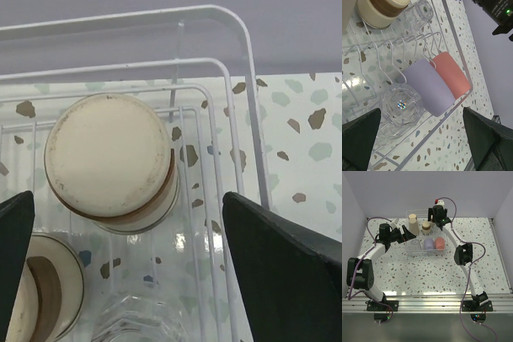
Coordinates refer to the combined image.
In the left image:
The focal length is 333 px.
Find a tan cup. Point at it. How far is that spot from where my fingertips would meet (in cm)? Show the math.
Where the fingertips would meet: pixel (127, 200), depth: about 14.9 cm
Tan cup: pixel (109, 165), depth: about 16.2 cm
Forward = object depth - fingertip depth = 16.2 - 14.9 = 1.3 cm
Right of the fingertips: about -0.9 cm
Down from the fingertips: about -1.6 cm
Total distance = sqrt(forward^2 + right^2 + down^2) = sqrt(1.3^2 + (-0.9)^2 + (-1.6)^2) = 2.2 cm
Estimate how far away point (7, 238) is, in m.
0.118
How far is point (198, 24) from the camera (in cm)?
27.9
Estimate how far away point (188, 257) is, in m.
0.257
